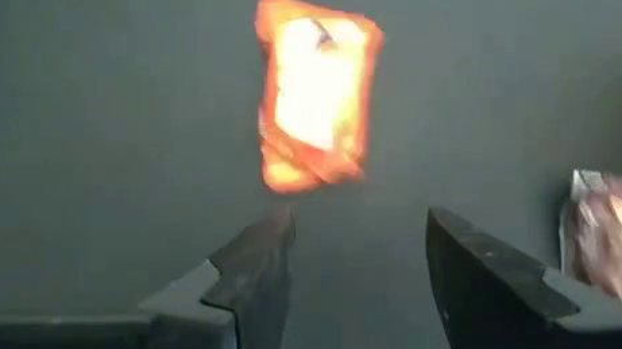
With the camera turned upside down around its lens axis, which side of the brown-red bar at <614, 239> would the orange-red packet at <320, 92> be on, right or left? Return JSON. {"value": "right"}
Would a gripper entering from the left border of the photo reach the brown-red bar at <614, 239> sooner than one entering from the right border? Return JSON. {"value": "no"}
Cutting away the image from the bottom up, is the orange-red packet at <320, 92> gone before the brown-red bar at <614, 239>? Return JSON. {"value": "no"}
